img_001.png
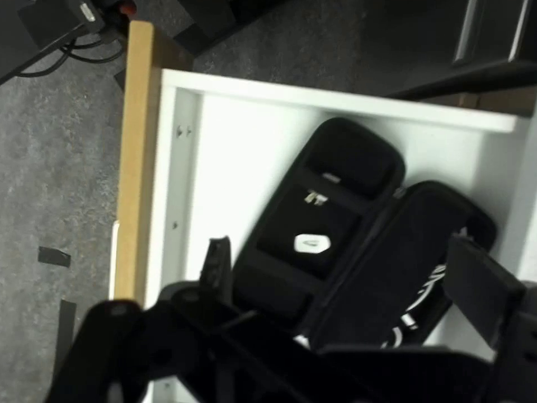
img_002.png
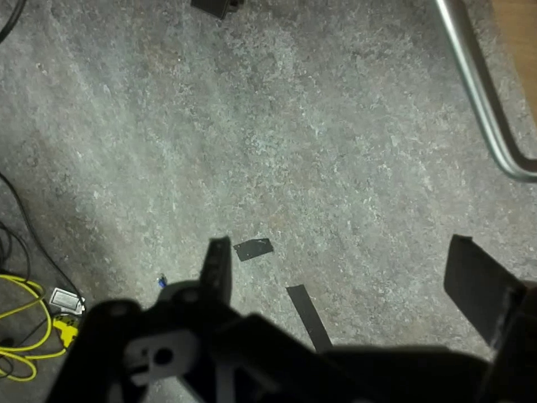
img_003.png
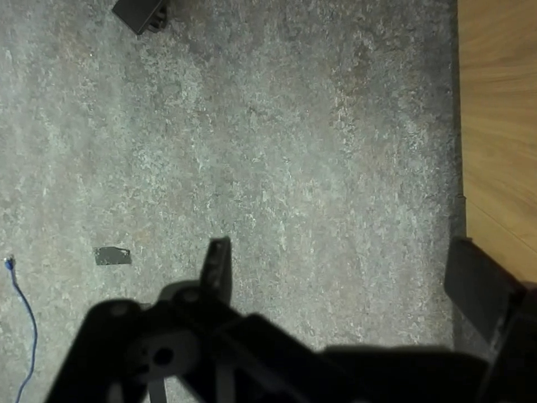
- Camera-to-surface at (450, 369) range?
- Around 3.6 in
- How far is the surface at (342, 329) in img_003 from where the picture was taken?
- Around 40.5 in
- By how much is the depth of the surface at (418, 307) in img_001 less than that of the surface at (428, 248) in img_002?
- 20.4 in
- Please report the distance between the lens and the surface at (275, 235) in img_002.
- Around 41.7 in
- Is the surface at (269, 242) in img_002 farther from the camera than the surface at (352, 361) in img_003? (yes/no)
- Yes
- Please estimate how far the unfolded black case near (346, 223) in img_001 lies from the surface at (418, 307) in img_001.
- Around 4.8 in
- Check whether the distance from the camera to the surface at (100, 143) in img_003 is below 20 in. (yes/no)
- No
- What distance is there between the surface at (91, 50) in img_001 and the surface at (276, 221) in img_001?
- Around 38.3 in
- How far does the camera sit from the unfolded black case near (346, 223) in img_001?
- Around 17.6 in
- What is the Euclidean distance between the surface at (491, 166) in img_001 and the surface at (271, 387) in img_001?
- Around 15.3 in
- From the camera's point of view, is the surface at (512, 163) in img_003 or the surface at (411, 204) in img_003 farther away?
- The surface at (411, 204) in img_003
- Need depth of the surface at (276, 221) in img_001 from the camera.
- Around 17.1 in
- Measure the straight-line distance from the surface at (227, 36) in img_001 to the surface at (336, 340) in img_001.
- Around 35.7 in
